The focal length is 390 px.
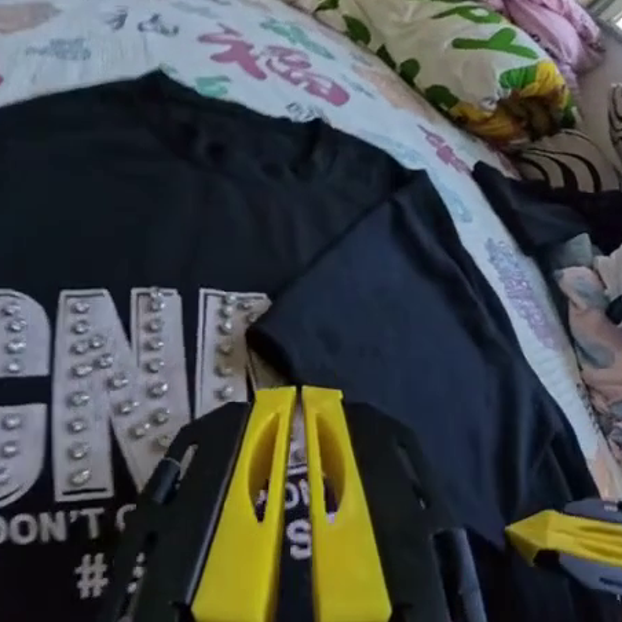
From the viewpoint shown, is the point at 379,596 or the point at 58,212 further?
the point at 58,212

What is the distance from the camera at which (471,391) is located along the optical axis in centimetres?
29.6

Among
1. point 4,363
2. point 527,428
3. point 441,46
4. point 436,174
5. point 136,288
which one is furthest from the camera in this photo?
point 441,46

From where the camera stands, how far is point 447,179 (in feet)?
1.964

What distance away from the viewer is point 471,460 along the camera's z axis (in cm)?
25.8

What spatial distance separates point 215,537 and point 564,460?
1.209 ft

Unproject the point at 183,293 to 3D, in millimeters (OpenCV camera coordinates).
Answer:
(-79, -12, 237)

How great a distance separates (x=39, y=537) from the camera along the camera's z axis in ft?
0.426

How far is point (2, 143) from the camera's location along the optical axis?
23.7 centimetres

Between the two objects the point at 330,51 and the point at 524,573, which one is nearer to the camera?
the point at 524,573

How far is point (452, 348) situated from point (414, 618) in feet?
0.927

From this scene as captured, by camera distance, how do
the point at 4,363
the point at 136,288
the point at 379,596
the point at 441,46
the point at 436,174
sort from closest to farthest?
the point at 379,596 < the point at 4,363 < the point at 136,288 < the point at 436,174 < the point at 441,46

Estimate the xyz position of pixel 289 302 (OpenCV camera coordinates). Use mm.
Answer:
(-14, -6, 257)

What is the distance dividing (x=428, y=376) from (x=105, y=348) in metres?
0.221

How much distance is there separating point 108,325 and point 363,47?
1096 millimetres

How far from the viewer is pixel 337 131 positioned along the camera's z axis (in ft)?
1.479

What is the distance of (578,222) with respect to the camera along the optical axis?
25.46 inches

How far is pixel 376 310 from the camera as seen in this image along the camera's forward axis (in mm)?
293

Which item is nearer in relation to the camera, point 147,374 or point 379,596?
point 379,596

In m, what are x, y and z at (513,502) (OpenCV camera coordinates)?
(0.160, 0.142, 0.251)

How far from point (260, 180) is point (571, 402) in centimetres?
45.6

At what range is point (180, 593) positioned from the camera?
5.5 cm
